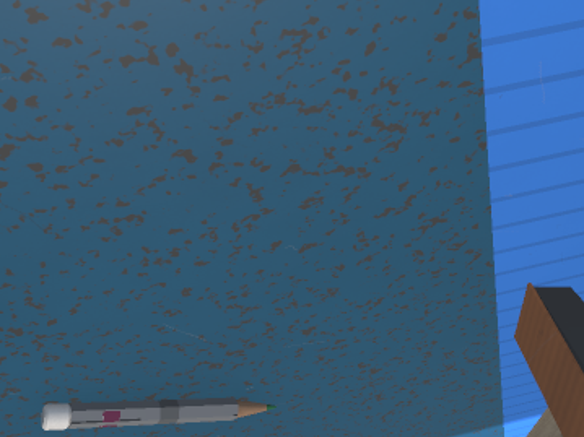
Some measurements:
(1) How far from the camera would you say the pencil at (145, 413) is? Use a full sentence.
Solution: From where the picture was taken, the pencil at (145, 413) is about 240 mm away.
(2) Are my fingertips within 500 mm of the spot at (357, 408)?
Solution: yes
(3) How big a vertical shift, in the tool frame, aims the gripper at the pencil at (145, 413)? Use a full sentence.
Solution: The up/down offset of the pencil at (145, 413) from the tool axis, in the gripper frame, is 115 mm down.
